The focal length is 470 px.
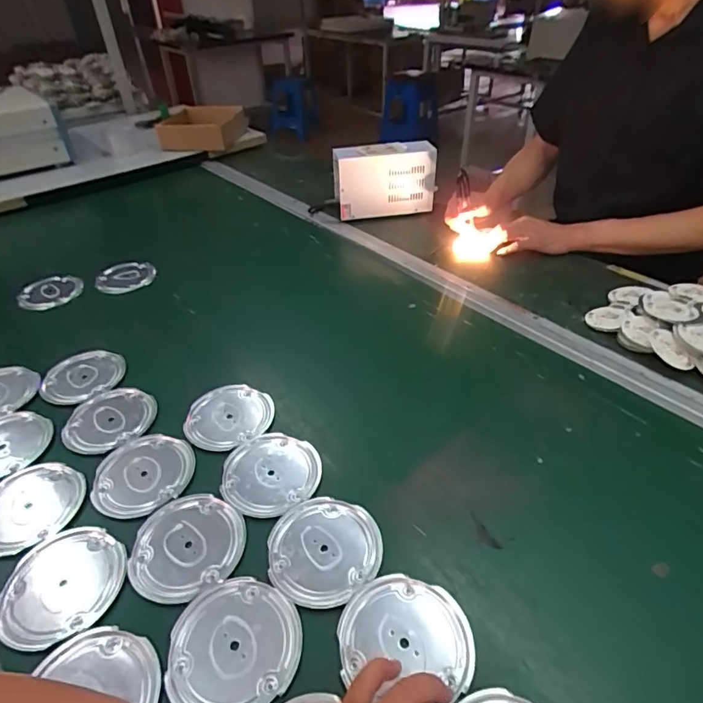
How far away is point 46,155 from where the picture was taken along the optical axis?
3.822 feet

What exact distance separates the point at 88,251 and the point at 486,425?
115.0cm

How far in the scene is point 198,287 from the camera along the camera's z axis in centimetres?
118.8

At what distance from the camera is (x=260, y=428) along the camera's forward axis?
56.3 cm

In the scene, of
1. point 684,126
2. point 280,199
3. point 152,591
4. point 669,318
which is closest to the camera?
point 152,591

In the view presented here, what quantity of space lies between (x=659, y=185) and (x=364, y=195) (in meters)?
0.541

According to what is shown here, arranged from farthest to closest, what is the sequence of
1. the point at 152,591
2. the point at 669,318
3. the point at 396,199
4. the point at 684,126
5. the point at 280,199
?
the point at 280,199
the point at 396,199
the point at 684,126
the point at 669,318
the point at 152,591

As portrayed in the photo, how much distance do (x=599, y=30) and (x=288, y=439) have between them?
84.8 cm

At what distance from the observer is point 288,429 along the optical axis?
1.867 feet

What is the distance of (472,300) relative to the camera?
0.758m

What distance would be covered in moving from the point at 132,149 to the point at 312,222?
660 millimetres

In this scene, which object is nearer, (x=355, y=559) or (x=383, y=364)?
(x=355, y=559)

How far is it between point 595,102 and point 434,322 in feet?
1.862

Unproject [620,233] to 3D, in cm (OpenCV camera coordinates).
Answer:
(47.4, -20.9, 82.6)

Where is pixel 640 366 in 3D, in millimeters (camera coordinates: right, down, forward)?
(382, 20, 619)

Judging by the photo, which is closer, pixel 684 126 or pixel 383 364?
pixel 383 364

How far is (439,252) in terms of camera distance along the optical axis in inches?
34.41

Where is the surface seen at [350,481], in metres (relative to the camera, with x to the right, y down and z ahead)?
(-0.001, 0.140, 0.502)

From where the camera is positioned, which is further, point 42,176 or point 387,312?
point 42,176

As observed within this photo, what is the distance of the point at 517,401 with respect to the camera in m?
0.583

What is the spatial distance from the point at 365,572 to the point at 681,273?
2.668 feet

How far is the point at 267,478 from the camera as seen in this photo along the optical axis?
508 millimetres

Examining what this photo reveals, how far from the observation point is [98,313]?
31.44 inches
